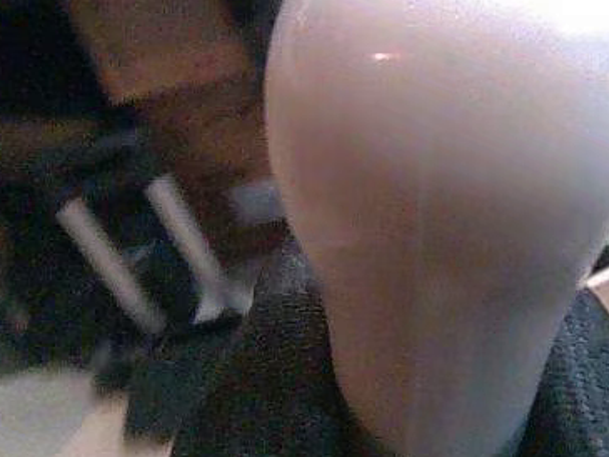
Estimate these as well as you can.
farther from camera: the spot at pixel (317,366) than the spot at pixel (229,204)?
no

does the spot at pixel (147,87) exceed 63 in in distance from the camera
no

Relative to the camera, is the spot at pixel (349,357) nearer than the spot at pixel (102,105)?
yes

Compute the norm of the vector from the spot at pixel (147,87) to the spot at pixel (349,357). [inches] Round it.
35 in

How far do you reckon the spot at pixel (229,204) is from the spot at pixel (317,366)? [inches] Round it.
40 in

